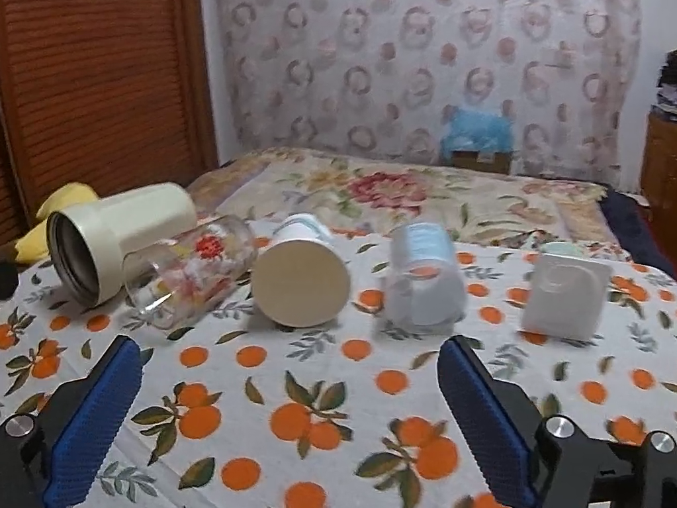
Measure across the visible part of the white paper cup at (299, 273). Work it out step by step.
Real span ≈ 7.1 cm
Endpoints: (264, 248), (344, 306)
Apparent span = √((344 - 264)² + (306 - 248)²) = 99 px
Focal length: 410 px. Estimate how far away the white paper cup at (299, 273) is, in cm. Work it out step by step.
Distance from the camera = focal length · real span / apparent span = 410 · 7.1 / 99 = 29.4 cm
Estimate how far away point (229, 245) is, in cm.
32.7
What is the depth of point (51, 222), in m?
0.325
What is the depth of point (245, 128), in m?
2.411
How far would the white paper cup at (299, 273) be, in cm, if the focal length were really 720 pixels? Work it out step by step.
Distance from the camera = focal length · real span / apparent span = 720 · 7.1 / 99 = 51.6 cm
